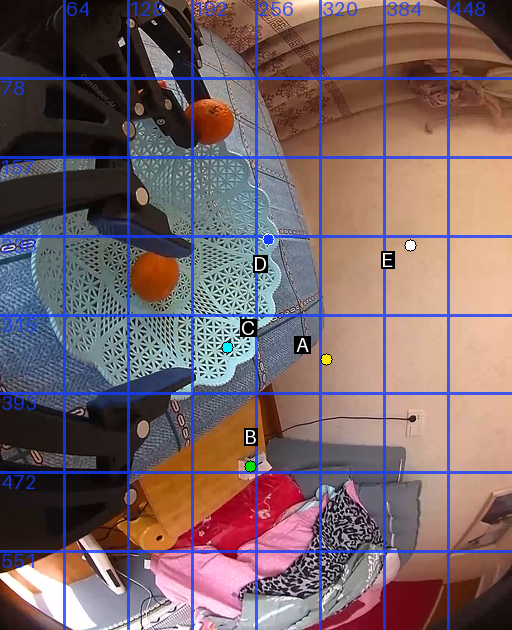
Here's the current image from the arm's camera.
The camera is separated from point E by 84.8 centimeters.
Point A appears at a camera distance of 118.7 centimeters.
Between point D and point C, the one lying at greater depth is point D.
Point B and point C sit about 86.9 centimeters from each other.
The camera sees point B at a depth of 83.3 centimeters.
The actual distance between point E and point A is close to 69.2 centimeters.
